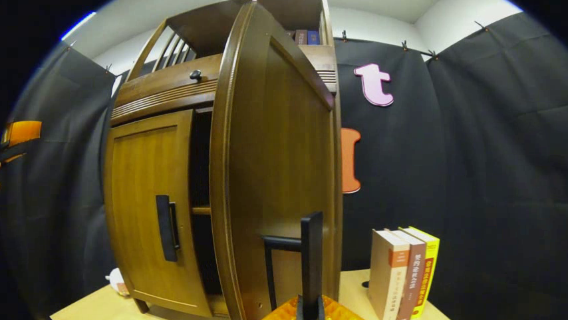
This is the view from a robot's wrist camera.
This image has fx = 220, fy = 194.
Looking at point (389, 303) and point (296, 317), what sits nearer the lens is point (296, 317).
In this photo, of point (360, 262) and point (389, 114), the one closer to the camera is point (360, 262).
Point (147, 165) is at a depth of 35 cm.
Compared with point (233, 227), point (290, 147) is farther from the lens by 8 cm.
